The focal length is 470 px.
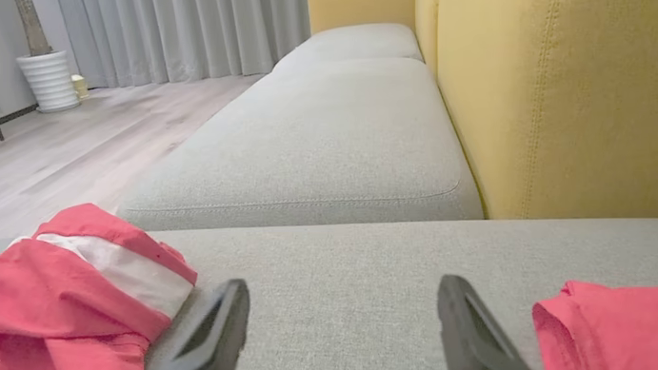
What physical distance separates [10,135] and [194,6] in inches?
66.11

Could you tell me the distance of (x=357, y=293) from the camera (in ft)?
1.164

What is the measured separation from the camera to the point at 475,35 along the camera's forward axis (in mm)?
839

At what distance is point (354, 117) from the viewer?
915mm

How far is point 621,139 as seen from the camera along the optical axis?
52.2cm

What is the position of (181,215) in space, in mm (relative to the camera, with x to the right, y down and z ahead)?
(-214, 45, 685)

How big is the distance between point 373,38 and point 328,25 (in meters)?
0.787

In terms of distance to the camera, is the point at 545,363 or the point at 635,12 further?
the point at 635,12

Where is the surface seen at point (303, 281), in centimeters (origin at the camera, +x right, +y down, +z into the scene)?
(-2.1, 8.0, 38.2)

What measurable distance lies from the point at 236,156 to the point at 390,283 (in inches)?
18.70

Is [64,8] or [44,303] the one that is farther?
[64,8]

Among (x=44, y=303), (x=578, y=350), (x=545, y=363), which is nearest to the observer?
(x=578, y=350)

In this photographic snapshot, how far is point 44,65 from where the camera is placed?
328.3cm

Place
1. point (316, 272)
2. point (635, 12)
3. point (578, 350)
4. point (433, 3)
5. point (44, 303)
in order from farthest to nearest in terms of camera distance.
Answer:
1. point (433, 3)
2. point (635, 12)
3. point (316, 272)
4. point (44, 303)
5. point (578, 350)

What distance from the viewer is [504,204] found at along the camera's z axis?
632 millimetres

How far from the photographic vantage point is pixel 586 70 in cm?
50.7

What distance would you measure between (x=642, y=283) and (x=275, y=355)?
278 millimetres

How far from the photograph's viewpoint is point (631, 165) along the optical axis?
52.9cm

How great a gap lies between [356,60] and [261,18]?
2.472 m

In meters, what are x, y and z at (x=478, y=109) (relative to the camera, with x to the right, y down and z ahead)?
(0.237, -0.117, 0.763)

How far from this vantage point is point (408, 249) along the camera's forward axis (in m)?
0.419

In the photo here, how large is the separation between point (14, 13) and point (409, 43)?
280.9 cm

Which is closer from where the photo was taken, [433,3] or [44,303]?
[44,303]
